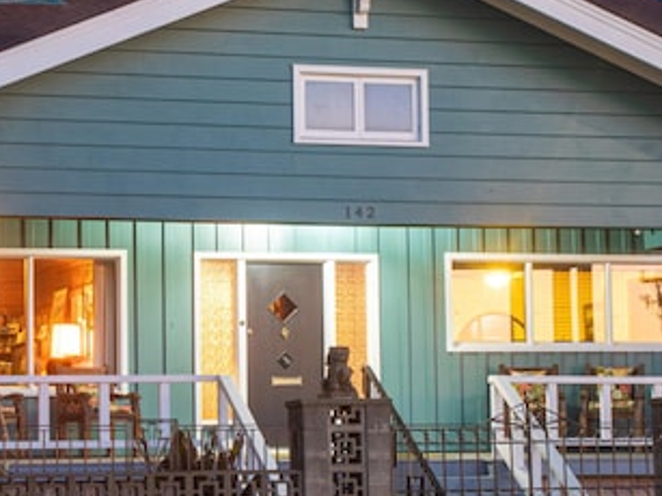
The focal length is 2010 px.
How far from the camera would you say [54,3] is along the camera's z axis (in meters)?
23.9

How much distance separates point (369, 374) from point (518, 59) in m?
4.39

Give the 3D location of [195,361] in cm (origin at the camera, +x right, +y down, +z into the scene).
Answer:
(-147, 122, 2169)

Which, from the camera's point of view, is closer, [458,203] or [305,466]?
[305,466]

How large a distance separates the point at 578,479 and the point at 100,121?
604 cm

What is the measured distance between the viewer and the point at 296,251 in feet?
73.2

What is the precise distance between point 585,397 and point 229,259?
4.18 meters

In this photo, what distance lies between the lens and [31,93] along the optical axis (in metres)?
19.7

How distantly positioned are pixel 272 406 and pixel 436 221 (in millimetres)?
2934

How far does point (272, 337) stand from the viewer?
22.2m

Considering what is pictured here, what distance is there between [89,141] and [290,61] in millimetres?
2301

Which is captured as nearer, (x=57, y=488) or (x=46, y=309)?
(x=57, y=488)

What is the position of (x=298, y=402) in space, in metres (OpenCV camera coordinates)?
(-0.26, 1.24, 16.12)

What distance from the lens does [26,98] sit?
19.7 m

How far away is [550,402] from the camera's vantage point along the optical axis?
22126mm

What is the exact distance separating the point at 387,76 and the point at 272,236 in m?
2.41

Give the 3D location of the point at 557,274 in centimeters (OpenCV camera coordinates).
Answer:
(262, 31, 2339)

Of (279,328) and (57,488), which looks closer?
(57,488)

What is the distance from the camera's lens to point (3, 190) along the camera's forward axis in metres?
19.5

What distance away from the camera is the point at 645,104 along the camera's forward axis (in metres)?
21.7

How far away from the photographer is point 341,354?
16310 millimetres
